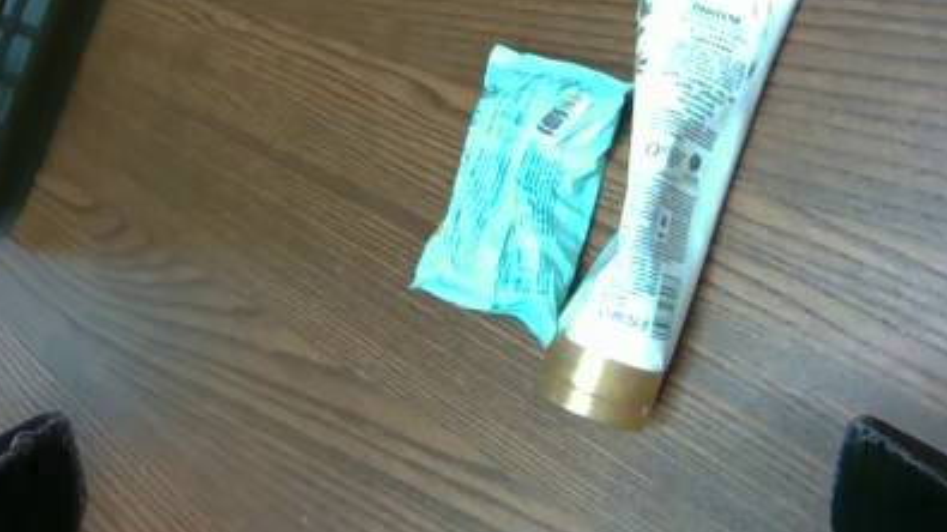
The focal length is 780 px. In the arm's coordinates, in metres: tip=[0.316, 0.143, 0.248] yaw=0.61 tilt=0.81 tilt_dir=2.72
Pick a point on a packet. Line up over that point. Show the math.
Packet: pixel (526, 195)
Spot straight below the gripper: (756, 393)
Offset right in the picture ≈ -0.087 m
Offset up in the picture ≈ 0.085 m
Picture right, in the arm's axes = (cos(yaw), sin(yaw)) = (cos(0.61), sin(0.61)) = (0.820, 0.573)
Picture up, in the arm's axes = (-sin(yaw), cos(yaw)) = (-0.573, 0.820)
Move = offset right × picture right + offset up × picture up = -0.087 × (0.820, 0.573) + 0.085 × (-0.573, 0.820) = (-0.120, 0.020) m
Goal = tip + move = (0.316, 0.143) + (-0.120, 0.020) = (0.196, 0.163) m
Length of the move = √((-0.120)² + 0.020²) = 0.122 m
Lined up to begin with (within 0.02 m)? 0.122 ≥ 0.02, so no
